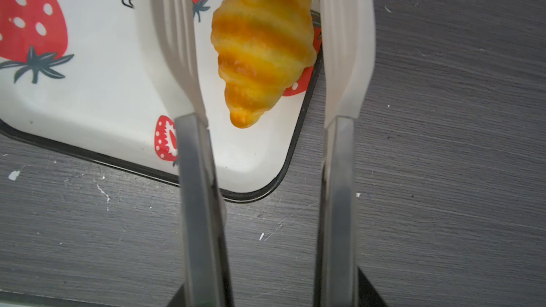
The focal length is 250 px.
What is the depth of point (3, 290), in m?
0.247
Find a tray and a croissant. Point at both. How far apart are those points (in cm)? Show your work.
Tray: pixel (86, 114), depth ≈ 21.4 cm
Croissant: pixel (265, 26), depth ≈ 16.7 cm
Offset across the image ≈ 16.7 cm
Depth offset = 21.4 − 16.7 = 4.7 cm
Distance = √(offset across the image² + depth offset²) = √(16.7² + 4.7²) = 17.3 cm
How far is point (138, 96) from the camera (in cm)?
21.6
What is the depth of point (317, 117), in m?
0.232
